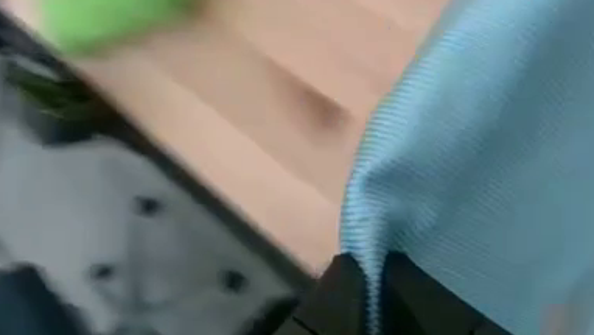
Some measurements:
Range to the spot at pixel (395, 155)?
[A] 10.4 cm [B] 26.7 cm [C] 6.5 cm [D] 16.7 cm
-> A
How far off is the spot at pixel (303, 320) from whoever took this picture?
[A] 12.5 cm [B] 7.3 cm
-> B
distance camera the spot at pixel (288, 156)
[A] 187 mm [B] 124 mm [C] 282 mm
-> C
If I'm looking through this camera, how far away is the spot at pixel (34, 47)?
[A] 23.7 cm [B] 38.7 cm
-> B
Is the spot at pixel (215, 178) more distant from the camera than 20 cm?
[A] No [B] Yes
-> B
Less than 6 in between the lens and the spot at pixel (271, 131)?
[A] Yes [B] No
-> B
